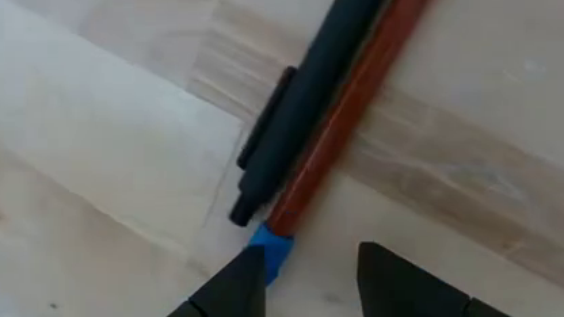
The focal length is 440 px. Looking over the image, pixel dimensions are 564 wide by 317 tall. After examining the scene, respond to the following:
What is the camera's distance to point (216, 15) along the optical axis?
0.111 m

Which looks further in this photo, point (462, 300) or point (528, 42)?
point (528, 42)

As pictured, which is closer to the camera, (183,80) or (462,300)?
(462,300)

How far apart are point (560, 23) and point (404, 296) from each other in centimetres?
6.5

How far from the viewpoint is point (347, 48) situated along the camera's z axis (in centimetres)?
10.0

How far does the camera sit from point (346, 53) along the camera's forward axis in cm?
10.1

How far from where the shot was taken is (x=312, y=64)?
10.1 centimetres

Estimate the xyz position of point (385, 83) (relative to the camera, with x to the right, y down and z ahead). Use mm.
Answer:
(24, -17, 103)

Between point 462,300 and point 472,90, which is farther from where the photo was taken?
point 472,90

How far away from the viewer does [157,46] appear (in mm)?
116

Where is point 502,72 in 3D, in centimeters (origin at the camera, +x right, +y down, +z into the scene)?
(4.7, -1.8, 9.7)

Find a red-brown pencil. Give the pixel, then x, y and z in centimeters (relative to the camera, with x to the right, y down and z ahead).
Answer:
(374,81), at (2.1, -1.7, 10.1)

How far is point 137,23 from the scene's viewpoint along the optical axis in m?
0.117

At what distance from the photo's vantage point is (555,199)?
9.7cm

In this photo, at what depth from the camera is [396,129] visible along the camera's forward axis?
104 mm

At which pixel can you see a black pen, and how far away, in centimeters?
(326, 68), 10.1 centimeters

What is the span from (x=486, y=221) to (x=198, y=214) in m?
0.072

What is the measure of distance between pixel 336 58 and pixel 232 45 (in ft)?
0.091

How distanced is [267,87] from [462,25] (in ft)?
0.151
